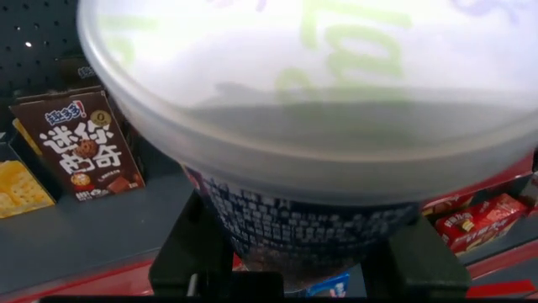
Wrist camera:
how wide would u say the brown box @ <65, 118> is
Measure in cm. 9.3 centimeters
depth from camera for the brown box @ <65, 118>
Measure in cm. 29.6 centimeters
